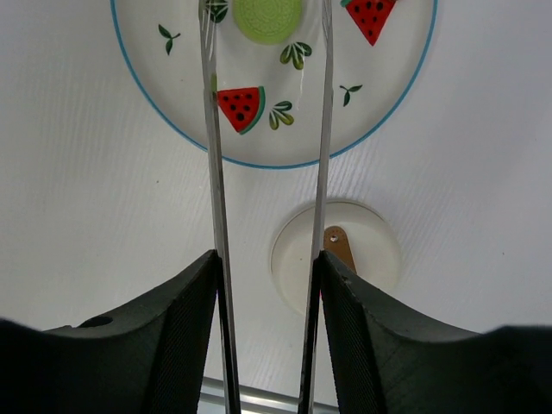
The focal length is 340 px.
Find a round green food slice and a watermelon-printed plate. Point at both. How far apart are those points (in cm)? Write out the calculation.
Round green food slice: pixel (267, 21), depth ≈ 22.2 cm
Watermelon-printed plate: pixel (271, 85), depth ≈ 23.7 cm
Offset in the image plane ≈ 3.7 cm
Depth offset = 23.7 - 22.2 = 1.5 cm
Distance = sqrt(offset in the image plane^2 + depth offset^2) = sqrt(3.7^2 + 1.5^2) = 4.0 cm
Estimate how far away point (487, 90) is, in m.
0.251
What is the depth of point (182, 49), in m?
0.226
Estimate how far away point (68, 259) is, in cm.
27.7
